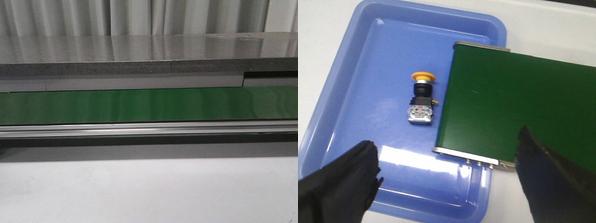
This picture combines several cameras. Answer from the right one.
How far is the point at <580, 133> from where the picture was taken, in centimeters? Close to 28.4 centimeters.
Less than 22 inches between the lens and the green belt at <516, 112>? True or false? True
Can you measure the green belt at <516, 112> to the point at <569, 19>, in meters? 0.248 meters
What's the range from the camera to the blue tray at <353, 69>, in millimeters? I'd say 378 millimeters.
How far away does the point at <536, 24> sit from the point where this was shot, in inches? About 16.4 inches from the camera.
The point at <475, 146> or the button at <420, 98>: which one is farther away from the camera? Farther: the button at <420, 98>
